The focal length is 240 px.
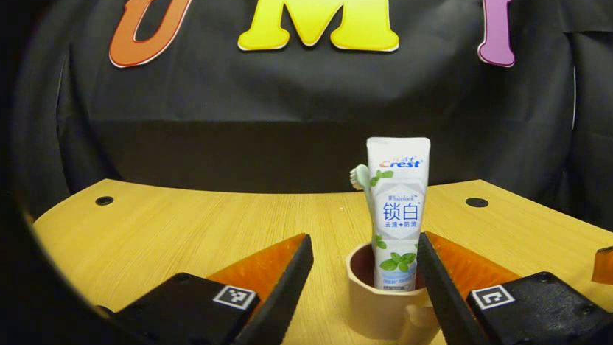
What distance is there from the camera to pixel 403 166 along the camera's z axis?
126 millimetres

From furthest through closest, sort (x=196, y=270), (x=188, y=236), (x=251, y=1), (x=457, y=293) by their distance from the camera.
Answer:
1. (x=251, y=1)
2. (x=188, y=236)
3. (x=196, y=270)
4. (x=457, y=293)

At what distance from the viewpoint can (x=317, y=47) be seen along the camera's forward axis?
43.2 centimetres

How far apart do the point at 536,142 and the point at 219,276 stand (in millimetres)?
848

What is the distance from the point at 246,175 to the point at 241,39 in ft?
1.086

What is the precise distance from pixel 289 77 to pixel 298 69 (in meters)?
0.025

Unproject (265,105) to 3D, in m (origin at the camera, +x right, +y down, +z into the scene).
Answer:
(-0.089, -0.151, 0.462)

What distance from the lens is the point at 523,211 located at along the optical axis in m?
0.312

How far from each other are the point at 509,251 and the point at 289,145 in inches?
17.86

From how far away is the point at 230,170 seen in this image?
50.0 cm

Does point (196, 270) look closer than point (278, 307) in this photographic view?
No

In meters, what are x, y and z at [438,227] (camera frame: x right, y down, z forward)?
(0.203, 0.108, 0.327)

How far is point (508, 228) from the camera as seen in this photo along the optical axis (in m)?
0.277

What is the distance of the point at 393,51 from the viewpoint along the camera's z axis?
42.2 centimetres

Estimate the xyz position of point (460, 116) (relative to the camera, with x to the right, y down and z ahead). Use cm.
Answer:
(36.4, -15.0, 46.1)

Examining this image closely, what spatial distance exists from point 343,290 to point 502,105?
627mm

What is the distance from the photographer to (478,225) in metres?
0.307

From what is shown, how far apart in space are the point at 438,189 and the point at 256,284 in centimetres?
50.2

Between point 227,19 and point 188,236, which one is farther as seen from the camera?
point 227,19

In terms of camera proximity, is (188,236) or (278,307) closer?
(278,307)

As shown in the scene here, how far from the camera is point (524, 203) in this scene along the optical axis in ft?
1.109

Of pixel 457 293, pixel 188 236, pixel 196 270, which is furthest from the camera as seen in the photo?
pixel 188 236

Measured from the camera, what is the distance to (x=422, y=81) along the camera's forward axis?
1.401ft
